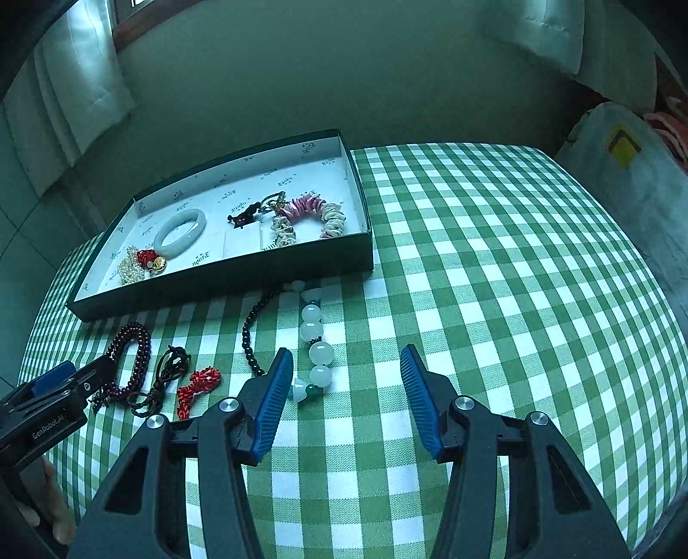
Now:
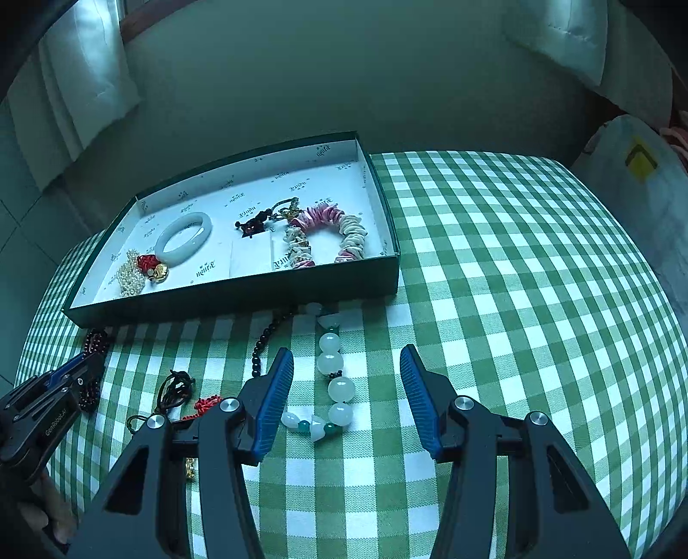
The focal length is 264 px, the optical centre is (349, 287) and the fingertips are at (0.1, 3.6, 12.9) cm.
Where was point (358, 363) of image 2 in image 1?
[337, 331]
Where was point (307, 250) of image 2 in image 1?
[292, 235]
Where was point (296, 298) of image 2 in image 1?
[282, 277]
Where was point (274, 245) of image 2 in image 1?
[263, 233]
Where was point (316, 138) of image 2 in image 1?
[301, 137]
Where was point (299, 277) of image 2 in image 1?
[283, 256]
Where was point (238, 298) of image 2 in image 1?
[229, 280]
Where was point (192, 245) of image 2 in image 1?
[188, 239]
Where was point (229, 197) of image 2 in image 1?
[222, 194]
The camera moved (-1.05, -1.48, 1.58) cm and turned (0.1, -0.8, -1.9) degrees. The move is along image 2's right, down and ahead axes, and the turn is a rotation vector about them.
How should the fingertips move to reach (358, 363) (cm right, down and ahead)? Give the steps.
Same point in image 1: (337, 331)
Lens distortion: too large to triangulate
Depth by eye ≈ 13.7 cm
Right of the camera ≈ 0.5 cm
Down from the camera ≈ 4.1 cm
From the fingertips = (right, down, depth) - fingertips = (0.5, 4.1, 13.7) - (0.1, 3.6, 12.9) = (0.4, 0.5, 0.8) cm
Is that point where the fingertips would close? maybe
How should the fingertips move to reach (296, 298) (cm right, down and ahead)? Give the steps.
Same point in image 1: (282, 277)
Lens distortion: small
Without the rotation = (282, 277) rotated by (-0.1, 0.8, 1.9) degrees = (286, 275)
Shift in y = 275 - 298 = -23 px
Pixels from centre = 275 - 287 = -12 px
Depth = (focal length × move down - pixels from centre × move ahead) / shift = (264 × (-1.48) - (-12) × 1.58) / (-23) = (-390.72 - (-18.96)) / (-23) = -371.76 / (-23) = 16.2 cm
Right of the camera = (x - centre x) × depth / focal length = (296 - 349) × 16.2 / 264 = -3.3 cm
Down from the camera = (y - centre y) × depth / focal length = (298 - 287) × 16.2 / 264 = 0.7 cm
From the fingertips = (right, down, depth) - fingertips = (-3.3, 0.7, 16.2) - (0.1, 3.6, 12.9) = (-3.4, -2.9, 3.3) cm
Is that point where the fingertips would close? no
